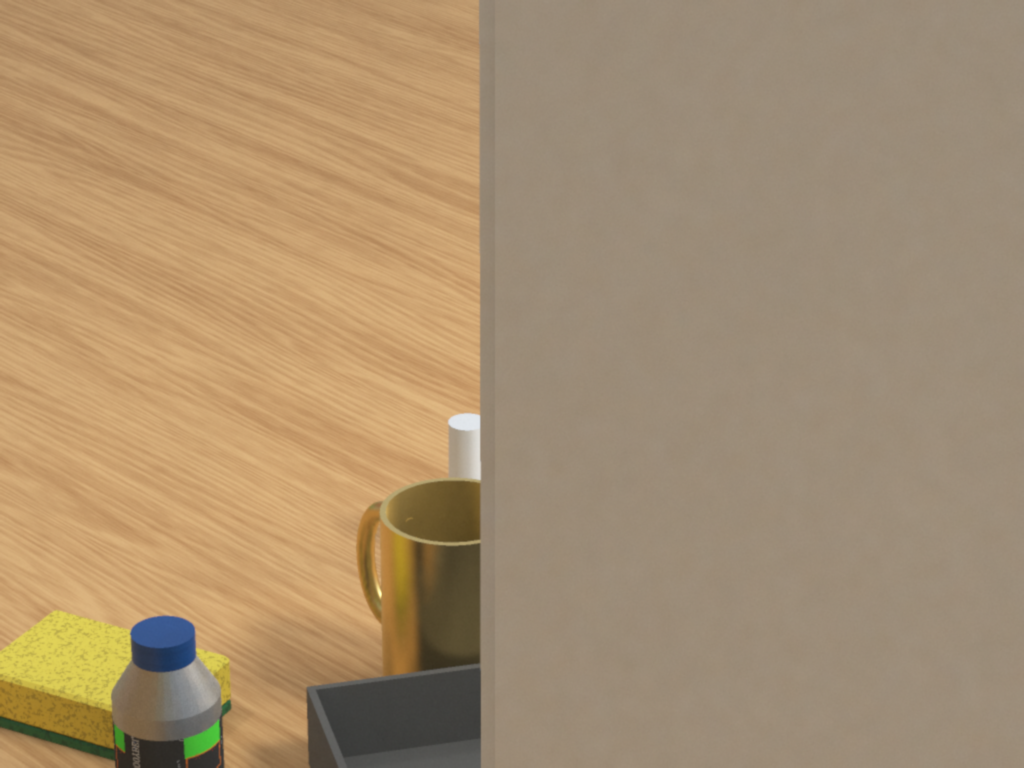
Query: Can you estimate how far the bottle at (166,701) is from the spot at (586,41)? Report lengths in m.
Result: Just about 0.56 metres.
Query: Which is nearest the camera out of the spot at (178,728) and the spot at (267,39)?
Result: The spot at (178,728) is nearer.
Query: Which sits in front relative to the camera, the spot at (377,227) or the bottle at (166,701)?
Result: Looks like the bottle at (166,701).
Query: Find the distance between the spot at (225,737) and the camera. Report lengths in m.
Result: That's 1.51 metres.
